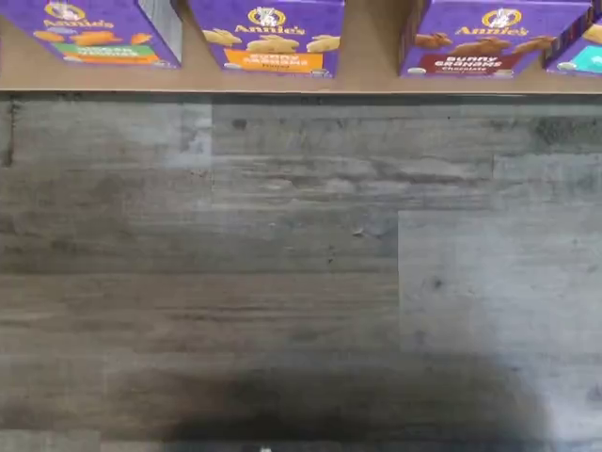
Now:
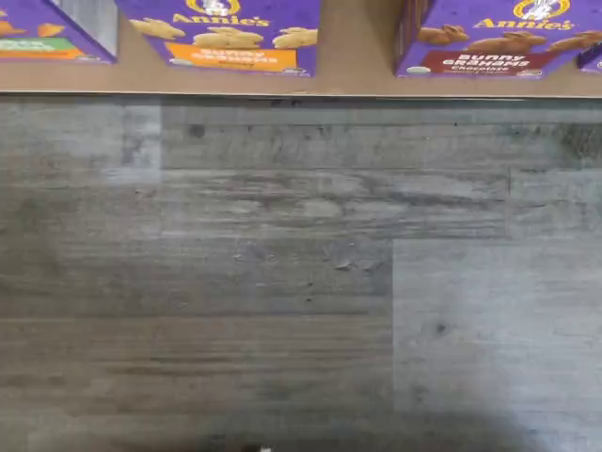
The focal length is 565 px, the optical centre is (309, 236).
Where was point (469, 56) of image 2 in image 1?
[455, 58]
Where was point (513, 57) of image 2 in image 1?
[488, 59]
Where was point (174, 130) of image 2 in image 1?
[222, 123]
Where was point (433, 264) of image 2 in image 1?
[431, 230]
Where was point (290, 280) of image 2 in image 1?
[314, 244]
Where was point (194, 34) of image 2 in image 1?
[248, 41]
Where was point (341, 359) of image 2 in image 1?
[357, 308]
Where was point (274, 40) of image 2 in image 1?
[307, 46]
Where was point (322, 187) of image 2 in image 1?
[340, 169]
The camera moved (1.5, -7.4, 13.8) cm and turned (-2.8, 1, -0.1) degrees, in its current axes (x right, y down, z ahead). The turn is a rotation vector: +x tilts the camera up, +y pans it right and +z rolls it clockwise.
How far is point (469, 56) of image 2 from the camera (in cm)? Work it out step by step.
Same point in image 1: (455, 58)
Lens distortion: small
Corrected for the turn = (455, 58) rotated by (2.8, -1, 0.1) degrees = (447, 28)
Shift in y = 28 - 56 = -28 px
Pixels from centre = 28 - 236 = -208 px
Depth = (focal length · move down - pixels from centre · move ahead) / shift = (565 · (-7.4) - (-208) · 13.8) / (-28) = (-4181 - (-2870.4)) / (-28) = -1310.6 / (-28) = 46.8 cm
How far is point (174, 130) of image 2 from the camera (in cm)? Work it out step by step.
Same point in image 1: (222, 123)
Lens distortion: small
Corrected for the turn = (222, 123) rotated by (2.8, -1, 0.1) degrees = (211, 93)
Shift in x = 211 - 174 = 37 px
Pixels from centre = 211 - 309 = -98 px
Depth = (focal length · move right - pixels from centre · move ahead) / shift = (565 · 1.5 - (-98) · 13.8) / 37 = (847.5 - (-1352.4)) / 37 = 2199.9 / 37 = 59.5 cm
